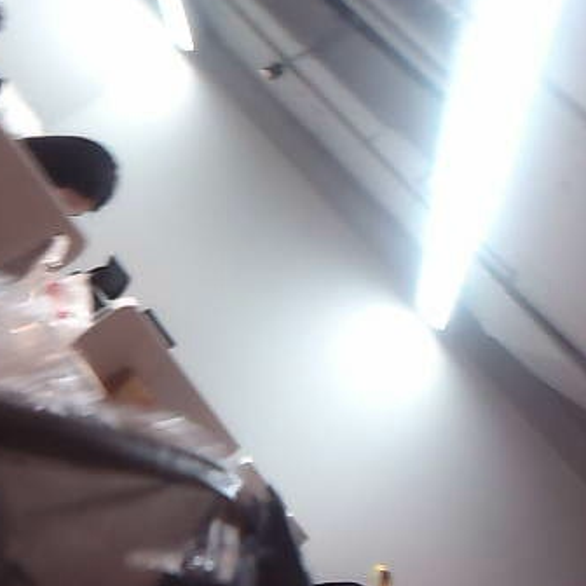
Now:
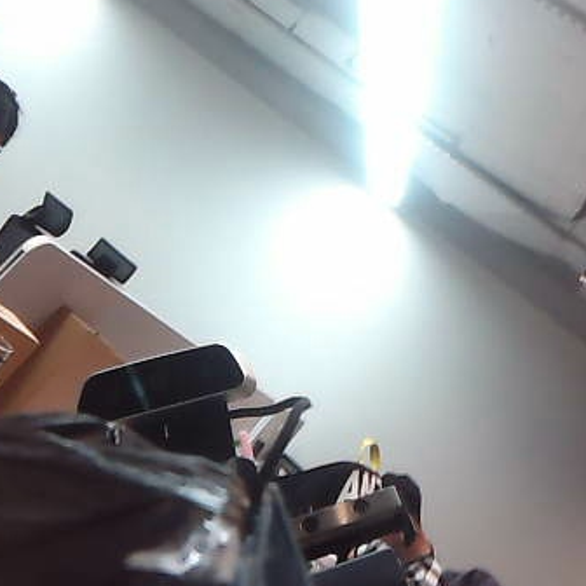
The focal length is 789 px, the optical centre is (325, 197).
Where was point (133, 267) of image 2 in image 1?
[171, 342]
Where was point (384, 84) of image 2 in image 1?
[451, 208]
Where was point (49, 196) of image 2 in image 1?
[113, 259]
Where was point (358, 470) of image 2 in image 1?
out of view
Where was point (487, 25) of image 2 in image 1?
[562, 170]
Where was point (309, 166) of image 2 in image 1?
[362, 273]
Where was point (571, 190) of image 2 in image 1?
out of view
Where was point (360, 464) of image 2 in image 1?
out of view
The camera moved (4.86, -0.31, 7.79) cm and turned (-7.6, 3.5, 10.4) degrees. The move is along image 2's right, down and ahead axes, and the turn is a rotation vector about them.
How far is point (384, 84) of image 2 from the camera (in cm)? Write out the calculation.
Match in image 1: (451, 208)
Lens distortion: small
Corrected for the turn = (451, 208) rotated by (7.6, -3.5, -10.4) degrees = (393, 85)
Parallax in x = 393 - 384 = 9 px, too small to triangulate
Depth by eye ~ 400.5 cm
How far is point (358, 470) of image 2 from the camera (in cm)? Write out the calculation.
Match in image 1: out of view, so can't triangulate
Depth by eye ~ 198.8 cm
